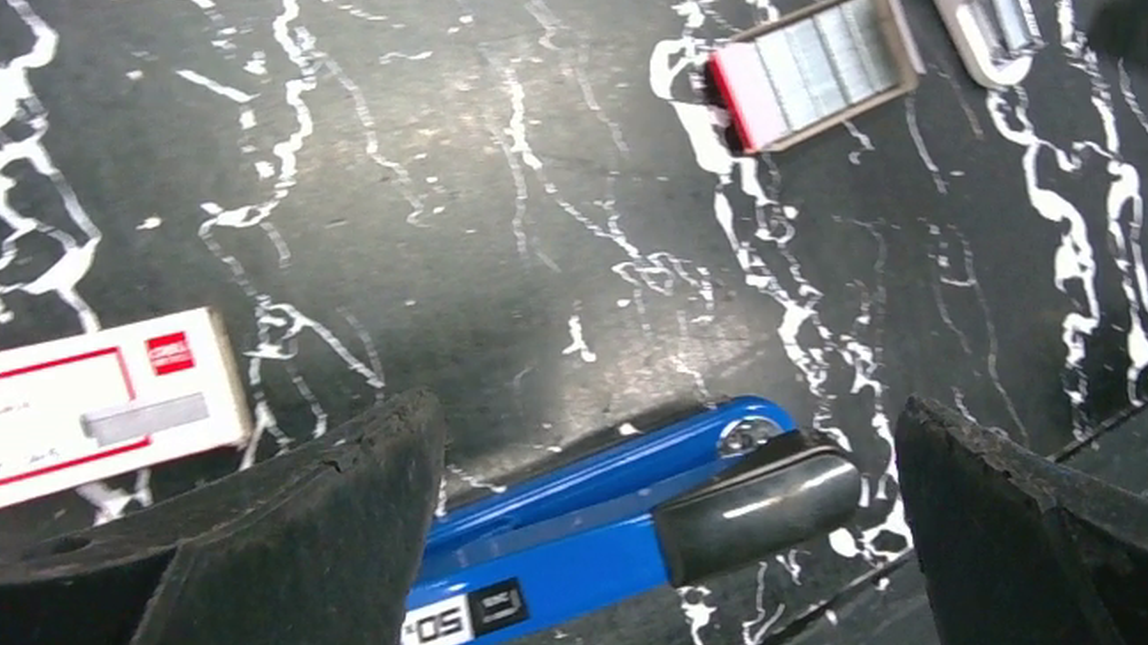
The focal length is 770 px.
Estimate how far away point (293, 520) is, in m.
0.09
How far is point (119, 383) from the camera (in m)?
0.19
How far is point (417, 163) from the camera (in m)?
0.23
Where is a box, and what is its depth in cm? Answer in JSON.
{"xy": [84, 408], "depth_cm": 18.9}
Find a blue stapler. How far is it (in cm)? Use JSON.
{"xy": [700, 488], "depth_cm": 21.7}
